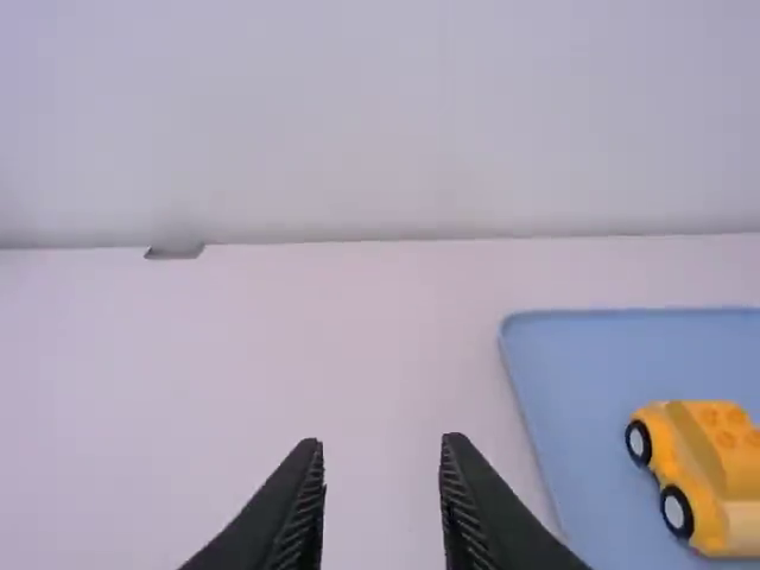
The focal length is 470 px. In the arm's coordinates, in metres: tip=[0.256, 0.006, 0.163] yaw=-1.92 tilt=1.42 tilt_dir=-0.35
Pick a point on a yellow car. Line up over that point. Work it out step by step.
Yellow car: pixel (713, 476)
Spot straight below the gripper: below the picture
Offset right in the picture ≈ 0.183 m
Offset up in the picture ≈ 0.096 m
Picture right, in the arm's axes = (cos(yaw), sin(yaw)) = (cos(-1.92), sin(-1.92)) = (-0.342, -0.940)
Picture up, in the arm's axes = (-sin(yaw), cos(yaw)) = (0.940, -0.342)
Move = offset right × picture right + offset up × picture up = 0.183 × (-0.342, -0.940) + 0.096 × (0.940, -0.342) = (0.028, -0.205) m
Goal = tip + move = (0.256, 0.006) + (0.028, -0.205) = (0.284, -0.199) m
Distance to move = √(0.028² + (-0.205)²) = 0.207 m
Lined up to begin with (within 0.02 m)? 0.207 ≥ 0.02, so no
